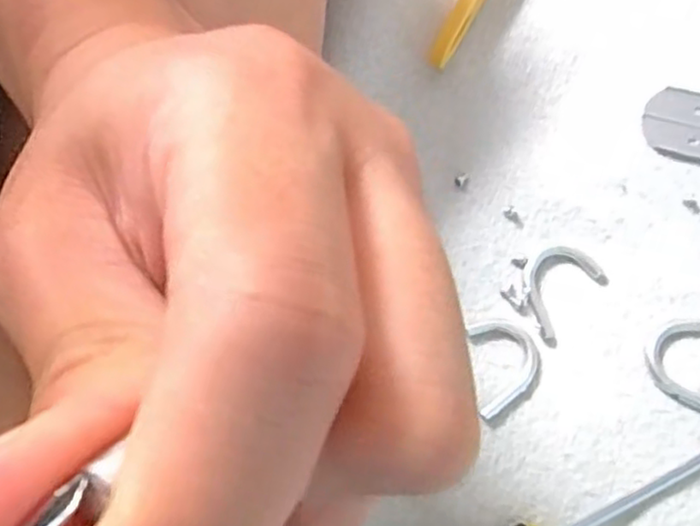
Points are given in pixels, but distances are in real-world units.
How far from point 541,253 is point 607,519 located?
0.406 ft

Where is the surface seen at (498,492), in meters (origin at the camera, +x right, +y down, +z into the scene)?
(0.067, 0.103, 0.306)

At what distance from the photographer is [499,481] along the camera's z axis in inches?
12.09

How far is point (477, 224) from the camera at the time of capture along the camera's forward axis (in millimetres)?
332

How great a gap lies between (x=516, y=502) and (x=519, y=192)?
14.5 centimetres

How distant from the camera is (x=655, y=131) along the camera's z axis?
33.9cm

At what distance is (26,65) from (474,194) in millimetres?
230

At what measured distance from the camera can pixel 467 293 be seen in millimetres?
326

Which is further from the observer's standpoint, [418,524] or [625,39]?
[625,39]

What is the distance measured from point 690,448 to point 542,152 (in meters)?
0.153

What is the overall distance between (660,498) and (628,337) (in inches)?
2.83

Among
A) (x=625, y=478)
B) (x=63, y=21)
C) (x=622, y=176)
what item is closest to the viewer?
(x=63, y=21)

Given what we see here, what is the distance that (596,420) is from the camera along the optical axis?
310mm

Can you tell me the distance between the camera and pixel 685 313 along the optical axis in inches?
12.68

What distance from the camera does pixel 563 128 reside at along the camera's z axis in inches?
13.37

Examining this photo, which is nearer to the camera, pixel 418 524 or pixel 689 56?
pixel 418 524

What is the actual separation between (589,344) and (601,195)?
0.241 feet

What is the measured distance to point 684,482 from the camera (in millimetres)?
301

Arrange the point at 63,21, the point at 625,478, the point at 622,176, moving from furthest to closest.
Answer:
1. the point at 622,176
2. the point at 625,478
3. the point at 63,21

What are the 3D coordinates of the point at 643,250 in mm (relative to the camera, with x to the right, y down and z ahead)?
(143, -6, 330)

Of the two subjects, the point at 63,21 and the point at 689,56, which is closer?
the point at 63,21

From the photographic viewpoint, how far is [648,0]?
35.6 centimetres

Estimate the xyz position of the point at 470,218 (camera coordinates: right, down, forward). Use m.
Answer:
(0.059, -0.022, 0.332)
